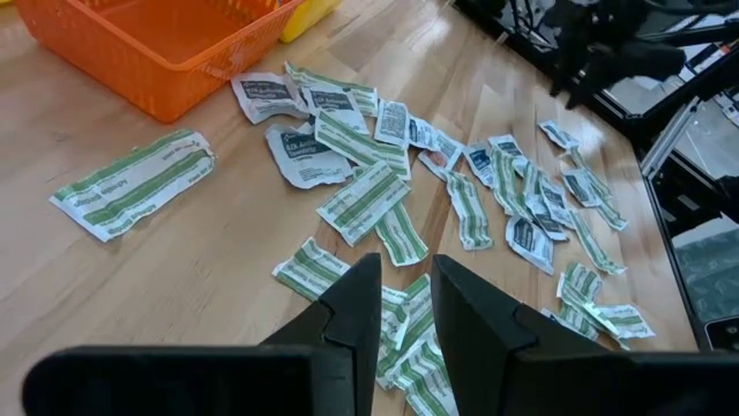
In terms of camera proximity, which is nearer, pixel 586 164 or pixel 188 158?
pixel 188 158

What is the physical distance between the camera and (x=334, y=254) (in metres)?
0.240

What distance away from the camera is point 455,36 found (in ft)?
1.862

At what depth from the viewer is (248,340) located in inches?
7.39

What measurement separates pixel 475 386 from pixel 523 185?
1.202 ft

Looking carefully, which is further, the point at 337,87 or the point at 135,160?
the point at 337,87

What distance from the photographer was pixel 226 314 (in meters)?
0.190

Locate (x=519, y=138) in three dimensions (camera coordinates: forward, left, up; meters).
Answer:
(0.470, -0.185, 0.092)

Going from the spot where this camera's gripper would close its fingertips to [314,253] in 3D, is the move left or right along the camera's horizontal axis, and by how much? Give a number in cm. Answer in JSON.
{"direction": "left", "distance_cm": 4.6}

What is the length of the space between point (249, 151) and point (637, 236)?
49.1cm

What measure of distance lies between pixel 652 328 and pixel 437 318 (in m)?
0.392

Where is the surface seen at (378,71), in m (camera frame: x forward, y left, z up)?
(0.396, -0.006, 0.148)

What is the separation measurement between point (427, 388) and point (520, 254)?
0.552 ft

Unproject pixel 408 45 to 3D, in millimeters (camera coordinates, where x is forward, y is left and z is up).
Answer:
(468, -45, 208)

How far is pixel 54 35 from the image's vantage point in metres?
0.206

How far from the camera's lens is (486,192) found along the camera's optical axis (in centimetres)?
36.4

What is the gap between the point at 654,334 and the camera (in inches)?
13.80

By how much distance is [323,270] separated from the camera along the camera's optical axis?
9.04 inches

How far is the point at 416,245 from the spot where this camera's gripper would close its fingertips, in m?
0.168

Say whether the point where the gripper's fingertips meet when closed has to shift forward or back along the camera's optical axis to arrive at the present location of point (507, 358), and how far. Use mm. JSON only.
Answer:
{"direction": "back", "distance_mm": 51}

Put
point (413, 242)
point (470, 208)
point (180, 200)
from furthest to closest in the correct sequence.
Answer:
1. point (470, 208)
2. point (413, 242)
3. point (180, 200)

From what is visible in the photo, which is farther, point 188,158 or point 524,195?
point 524,195

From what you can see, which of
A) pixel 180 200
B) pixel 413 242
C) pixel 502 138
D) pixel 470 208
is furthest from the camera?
pixel 502 138

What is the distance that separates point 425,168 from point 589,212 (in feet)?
0.810

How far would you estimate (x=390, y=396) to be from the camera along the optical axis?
0.205 metres

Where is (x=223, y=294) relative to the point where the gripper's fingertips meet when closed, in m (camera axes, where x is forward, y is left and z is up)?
(0.085, 0.088, -0.024)
